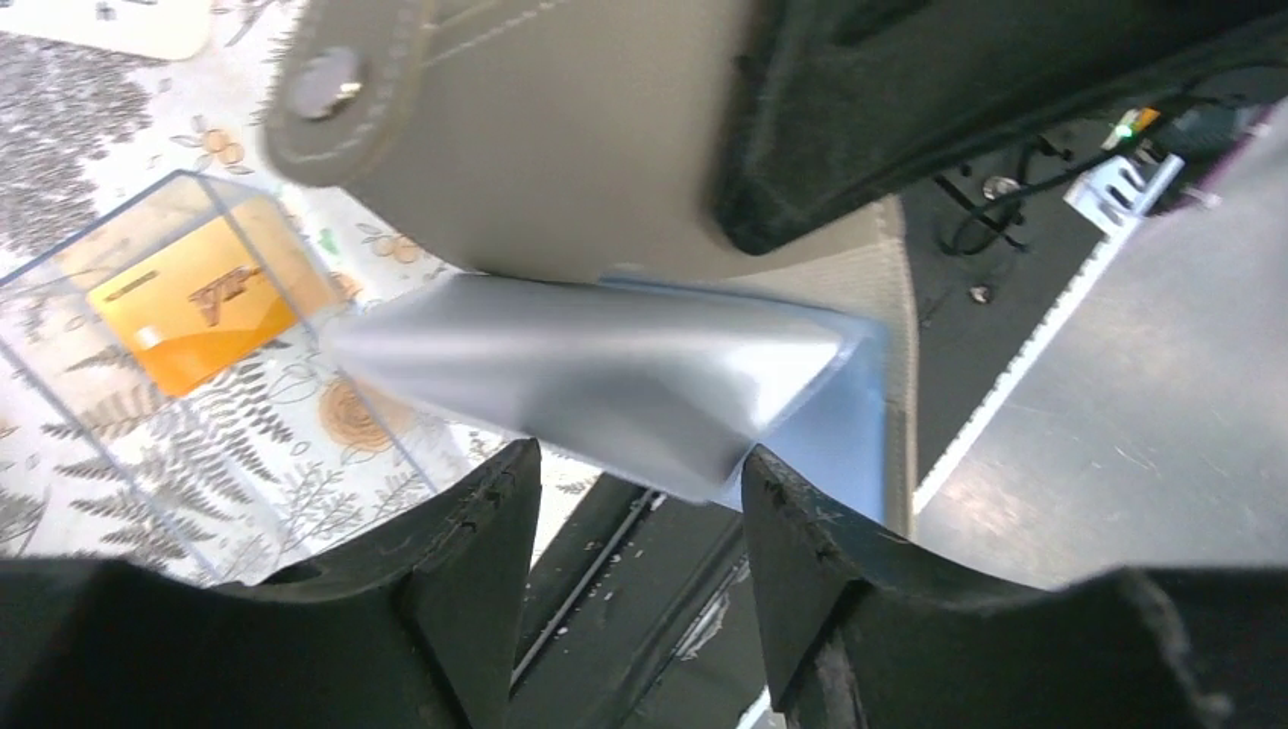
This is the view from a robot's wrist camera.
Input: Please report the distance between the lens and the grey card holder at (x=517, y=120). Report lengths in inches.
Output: 4.2 in.
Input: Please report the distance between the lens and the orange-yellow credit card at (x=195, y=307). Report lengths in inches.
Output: 11.2 in.
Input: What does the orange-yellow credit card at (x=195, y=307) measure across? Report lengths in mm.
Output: 55 mm.
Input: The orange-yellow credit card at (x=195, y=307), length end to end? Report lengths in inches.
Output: 3.4 in.
